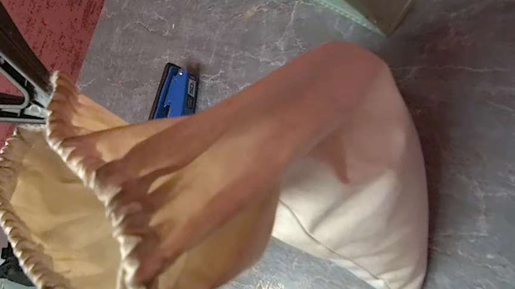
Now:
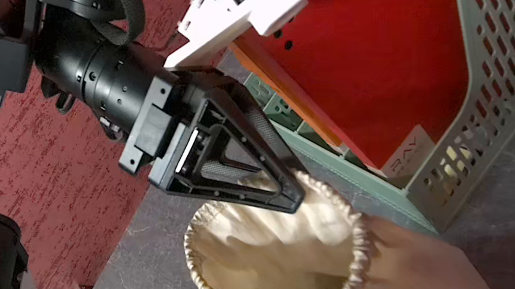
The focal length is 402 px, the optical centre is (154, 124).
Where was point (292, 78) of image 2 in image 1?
out of view
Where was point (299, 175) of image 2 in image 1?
moved
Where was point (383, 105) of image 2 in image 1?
out of view
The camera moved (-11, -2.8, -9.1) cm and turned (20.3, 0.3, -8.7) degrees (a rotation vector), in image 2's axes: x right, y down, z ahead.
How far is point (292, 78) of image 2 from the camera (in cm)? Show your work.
Match in image 1: out of view, so can't triangulate
Depth by eye: about 33.9 cm
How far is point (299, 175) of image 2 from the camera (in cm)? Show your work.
Match in image 1: it moved, so can't triangulate
Depth by eye: about 25.8 cm
